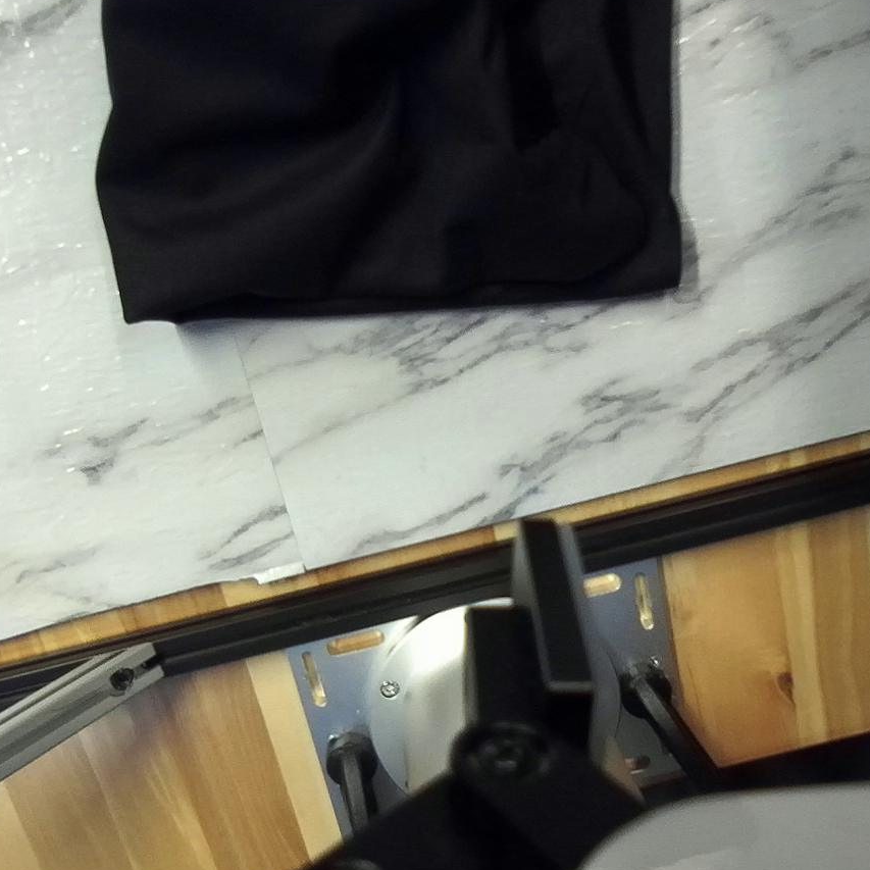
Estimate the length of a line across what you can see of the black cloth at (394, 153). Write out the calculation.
Real span ≈ 23.3 cm
Edges: (100, 153), (670, 153)
Span in pixels = 670 - 100 = 570 px
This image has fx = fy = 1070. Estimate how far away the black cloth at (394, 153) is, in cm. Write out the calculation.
Depth = focal length · real span / span in pixels = 1070 · 23.3 / 570 = 43.7 cm
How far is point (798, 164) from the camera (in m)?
0.46
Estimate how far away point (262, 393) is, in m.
0.48
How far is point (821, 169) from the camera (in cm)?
46.0
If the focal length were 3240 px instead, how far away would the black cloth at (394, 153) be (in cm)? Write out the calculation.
Depth = focal length · real span / span in pixels = 3240 · 23.3 / 570 = 132.4 cm
